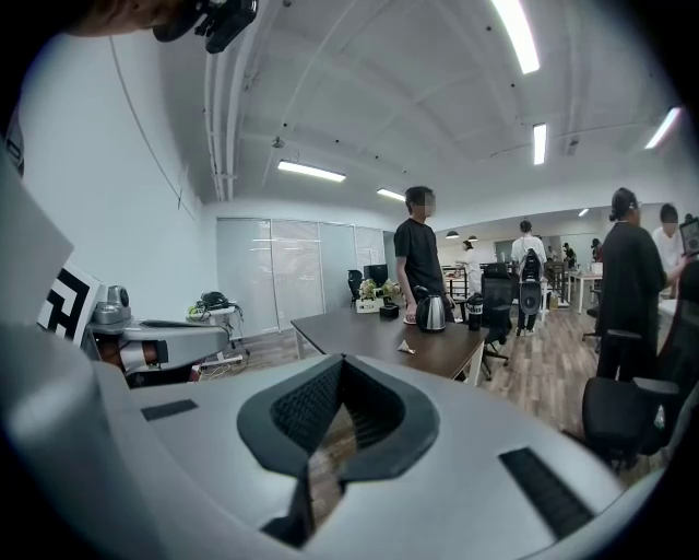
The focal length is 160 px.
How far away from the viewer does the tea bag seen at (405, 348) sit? About 0.72 m.
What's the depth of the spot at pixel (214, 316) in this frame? Roughly 1.78 m.
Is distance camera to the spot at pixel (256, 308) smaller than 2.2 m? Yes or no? no
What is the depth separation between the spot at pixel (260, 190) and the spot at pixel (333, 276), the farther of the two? 0.99 m behind.
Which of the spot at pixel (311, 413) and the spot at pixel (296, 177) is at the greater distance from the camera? The spot at pixel (296, 177) is further away.
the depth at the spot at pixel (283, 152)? Approximately 2.72 m.
